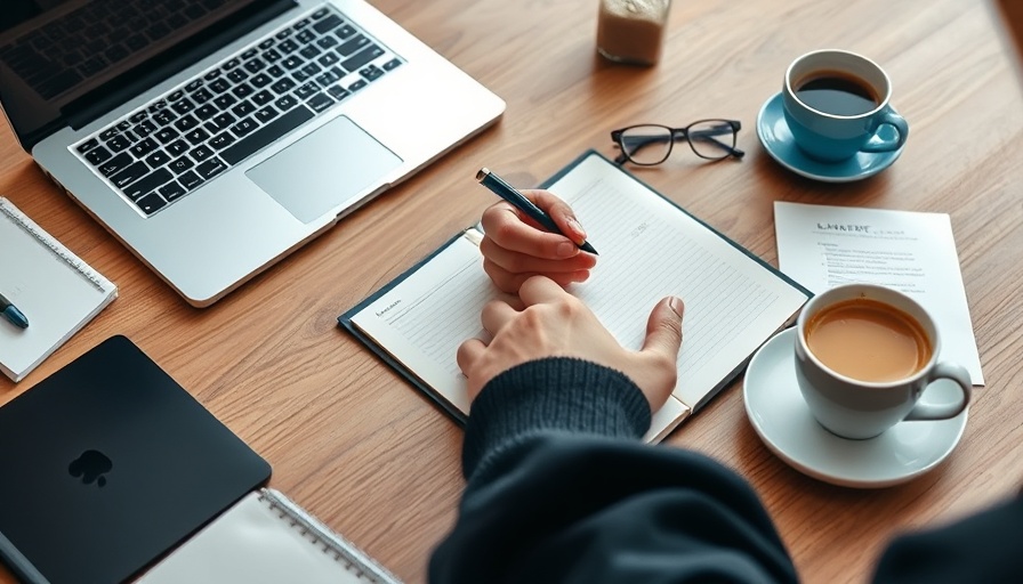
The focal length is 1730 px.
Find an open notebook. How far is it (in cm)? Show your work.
Pixel: (612, 292)
Opposite edges: (341, 316), (804, 289)
Apparent span = √((804 - 341)² + (316 - 289)²) = 464 px
Physical span ≈ 33.9 cm
Depth = focal length · physical span / apparent span = 1730 · 33.9 / 464 = 126.4 cm
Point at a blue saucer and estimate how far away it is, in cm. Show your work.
Pixel: (810, 165)
Opposite edges: (757, 128), (874, 175)
Apparent span = √((874 - 757)² + (175 - 128)²) = 126 px
Physical span ≈ 9.8 cm
Depth = focal length · physical span / apparent span = 1730 · 9.8 / 126 = 134.6 cm
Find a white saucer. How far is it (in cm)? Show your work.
Pixel: (827, 447)
Opposite edges: (742, 392), (934, 465)
Apparent span = √((934 - 742)² + (465 - 392)²) = 205 px
Physical span ≈ 14.0 cm
Depth = focal length · physical span / apparent span = 1730 · 14.0 / 205 = 118.1 cm
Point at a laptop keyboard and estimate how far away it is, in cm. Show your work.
Pixel: (234, 110)
Opposite edges: (104, 176), (371, 37)
Apparent span = √((371 - 104)² + (176 - 37)²) = 301 px
Physical span ≈ 23.9 cm
Depth = focal length · physical span / apparent span = 1730 · 23.9 / 301 = 137.4 cm
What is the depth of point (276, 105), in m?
1.38
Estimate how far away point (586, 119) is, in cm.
139.4
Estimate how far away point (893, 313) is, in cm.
117.5
